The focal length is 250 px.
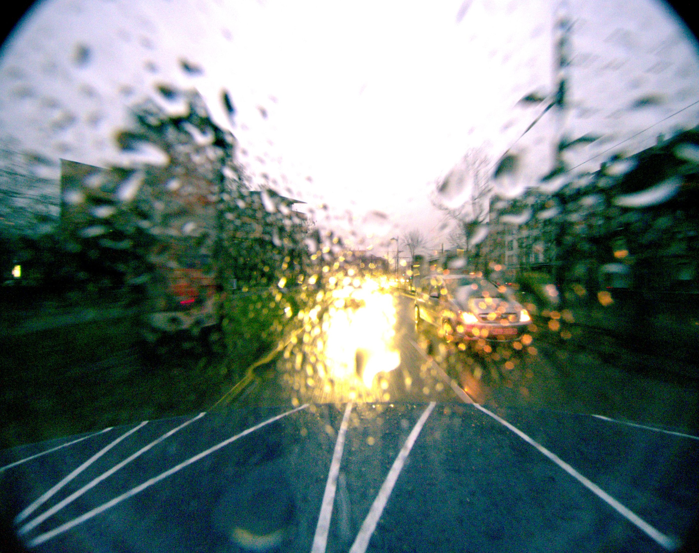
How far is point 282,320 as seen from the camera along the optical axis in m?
8.87

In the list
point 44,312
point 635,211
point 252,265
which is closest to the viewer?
point 635,211

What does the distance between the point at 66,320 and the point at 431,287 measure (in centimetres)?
1187

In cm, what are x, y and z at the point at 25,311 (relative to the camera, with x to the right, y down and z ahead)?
(-1277, 125, 964)

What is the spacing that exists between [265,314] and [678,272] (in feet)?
150

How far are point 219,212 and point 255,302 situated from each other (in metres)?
10.1

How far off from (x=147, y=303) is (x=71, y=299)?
2.82 meters

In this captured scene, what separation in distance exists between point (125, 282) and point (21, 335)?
1856 cm

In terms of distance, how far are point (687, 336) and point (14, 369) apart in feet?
34.9

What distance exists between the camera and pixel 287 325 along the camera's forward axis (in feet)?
26.0

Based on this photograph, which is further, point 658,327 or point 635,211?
point 635,211

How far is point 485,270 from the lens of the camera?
70.3 meters

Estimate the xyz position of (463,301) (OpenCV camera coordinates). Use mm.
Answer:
(2799, 555, 6084)

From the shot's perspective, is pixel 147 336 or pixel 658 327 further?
pixel 147 336

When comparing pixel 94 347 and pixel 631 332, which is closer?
pixel 631 332

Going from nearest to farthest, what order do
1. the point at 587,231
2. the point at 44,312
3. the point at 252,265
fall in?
the point at 44,312
the point at 252,265
the point at 587,231

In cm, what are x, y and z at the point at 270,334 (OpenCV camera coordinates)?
(-222, 154, 680)

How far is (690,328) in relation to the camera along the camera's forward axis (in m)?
3.86

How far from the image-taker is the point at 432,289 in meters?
6.87

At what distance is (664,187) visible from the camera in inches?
182

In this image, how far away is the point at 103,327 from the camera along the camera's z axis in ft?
22.9

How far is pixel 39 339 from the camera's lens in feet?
18.4

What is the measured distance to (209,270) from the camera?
14.7 feet
